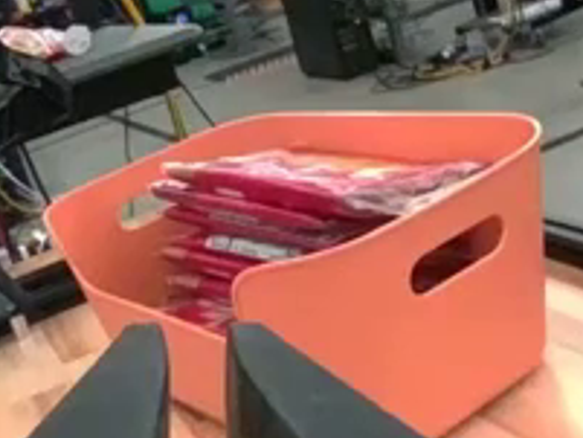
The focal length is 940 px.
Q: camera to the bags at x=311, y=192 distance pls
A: About 0.495 meters
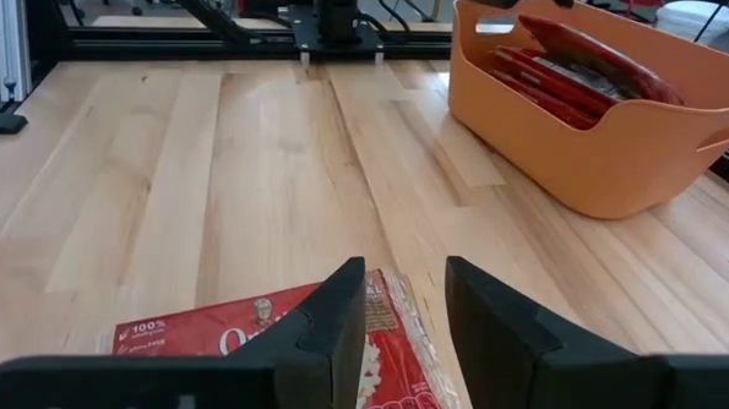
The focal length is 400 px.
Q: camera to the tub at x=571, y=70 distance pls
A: About 0.378 meters
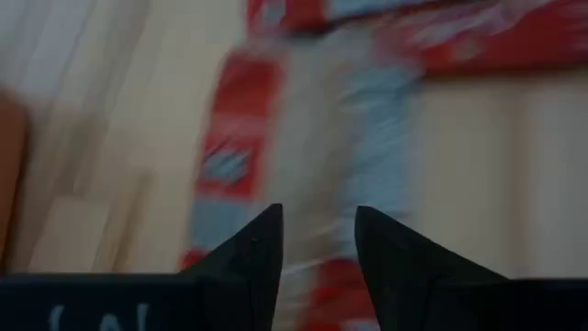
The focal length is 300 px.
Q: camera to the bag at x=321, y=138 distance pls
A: About 0.160 meters
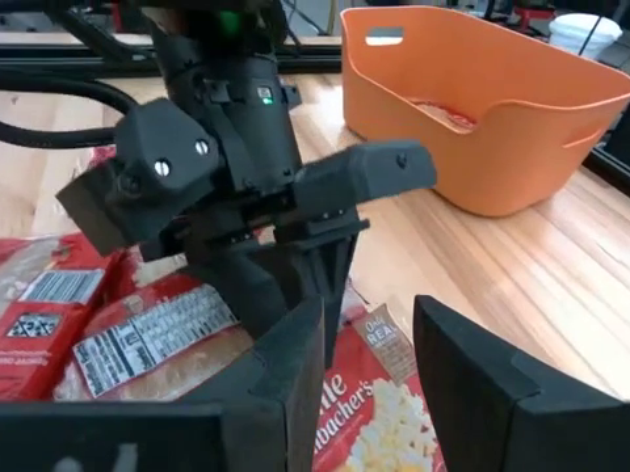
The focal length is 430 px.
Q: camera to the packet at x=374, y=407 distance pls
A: About 0.236 meters
